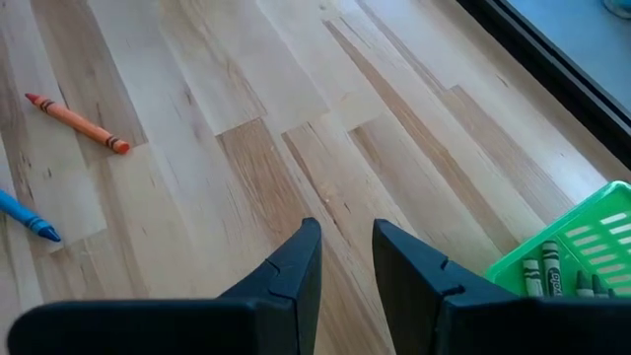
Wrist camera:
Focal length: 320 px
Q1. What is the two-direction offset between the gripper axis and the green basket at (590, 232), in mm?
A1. 164 right and 50 down

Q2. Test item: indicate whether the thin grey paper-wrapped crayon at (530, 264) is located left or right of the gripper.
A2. right

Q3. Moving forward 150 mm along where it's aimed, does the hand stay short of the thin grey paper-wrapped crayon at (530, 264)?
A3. no

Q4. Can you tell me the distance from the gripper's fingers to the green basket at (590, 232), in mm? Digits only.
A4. 192

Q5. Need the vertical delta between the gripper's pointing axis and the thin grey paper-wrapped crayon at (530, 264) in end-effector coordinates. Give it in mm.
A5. 73 down

